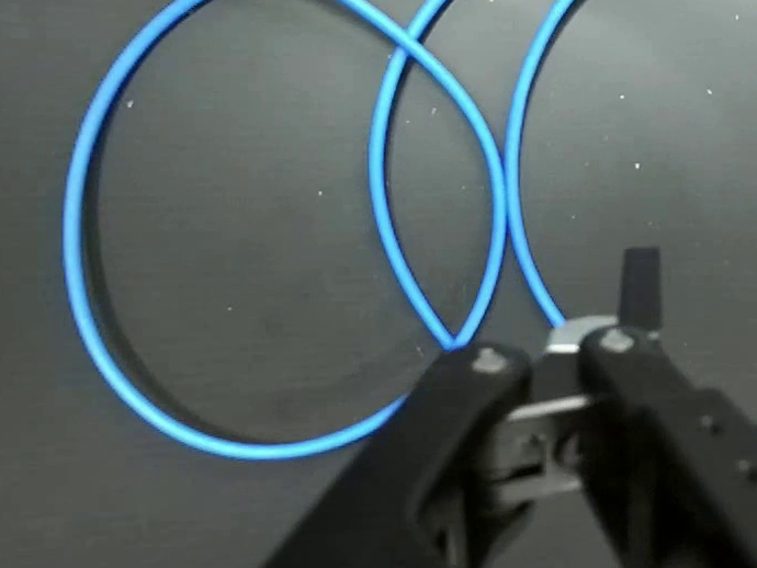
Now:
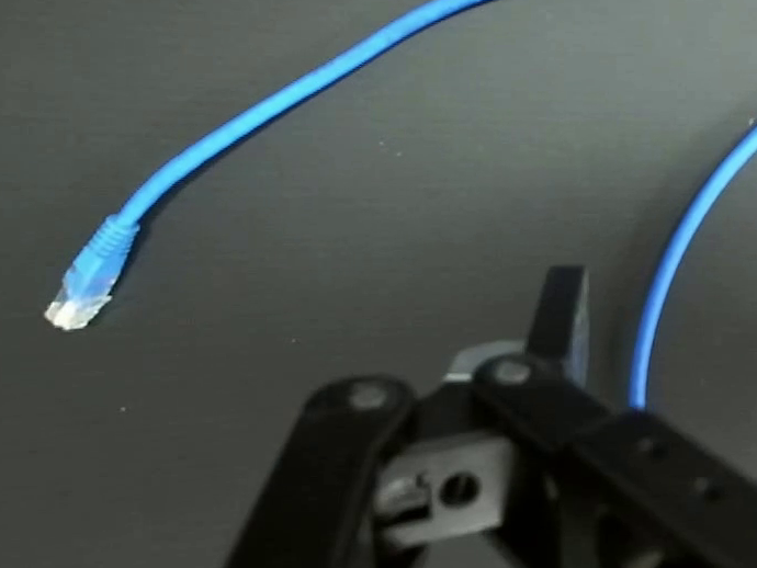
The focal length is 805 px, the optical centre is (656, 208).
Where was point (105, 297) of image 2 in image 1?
out of view
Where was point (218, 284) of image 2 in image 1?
out of view
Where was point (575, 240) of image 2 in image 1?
[5, 220]
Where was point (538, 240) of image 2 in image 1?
out of view
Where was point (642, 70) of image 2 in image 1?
[4, 72]
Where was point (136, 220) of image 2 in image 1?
out of view
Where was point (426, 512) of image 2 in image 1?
on the gripper
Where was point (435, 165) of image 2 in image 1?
out of view
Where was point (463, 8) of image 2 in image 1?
out of view
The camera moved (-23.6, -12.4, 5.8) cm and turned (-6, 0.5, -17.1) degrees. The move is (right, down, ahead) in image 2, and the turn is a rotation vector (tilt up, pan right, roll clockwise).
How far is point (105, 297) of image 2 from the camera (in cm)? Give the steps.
Same point in image 1: out of view, so can't triangulate
Depth by eye ≈ 26.8 cm
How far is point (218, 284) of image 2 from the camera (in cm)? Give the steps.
Same point in image 1: out of view, so can't triangulate
Depth by eye ≈ 27.4 cm
